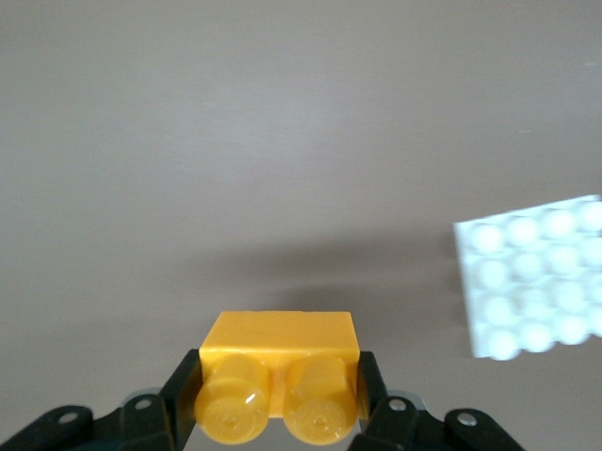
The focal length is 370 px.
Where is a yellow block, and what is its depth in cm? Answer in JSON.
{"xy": [273, 364], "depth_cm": 14.1}
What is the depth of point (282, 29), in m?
0.294
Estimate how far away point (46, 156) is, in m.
0.297
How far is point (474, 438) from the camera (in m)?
0.095
